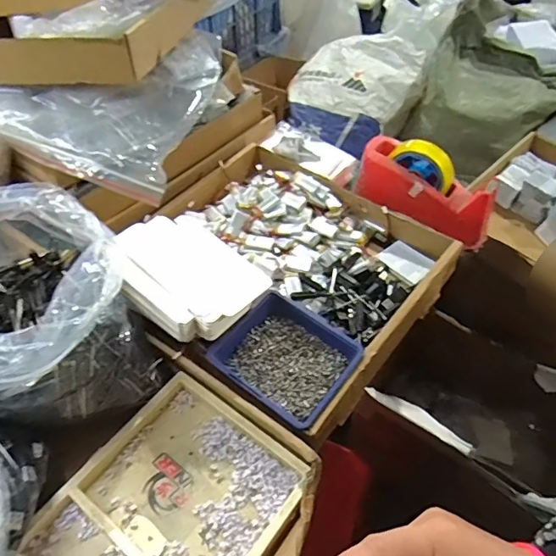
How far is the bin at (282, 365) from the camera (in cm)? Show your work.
Edge pixels: (237, 322), (335, 396)
Physical size ≈ 14.2 cm
Apparent size = √((335 - 237)² + (396 - 322)²) = 123 px
Focal length ≈ 480 px
Depth = focal length × physical size / apparent size = 480 × 14.2 / 123 = 55.4 cm
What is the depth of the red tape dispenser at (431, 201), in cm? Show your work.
Edge pixels: (362, 153), (490, 216)
Physical size ≈ 20.6 cm
Apparent size = √((490 - 362)² + (216 - 153)²) = 143 px
Depth = focal length × physical size / apparent size = 480 × 20.6 / 143 = 69.1 cm
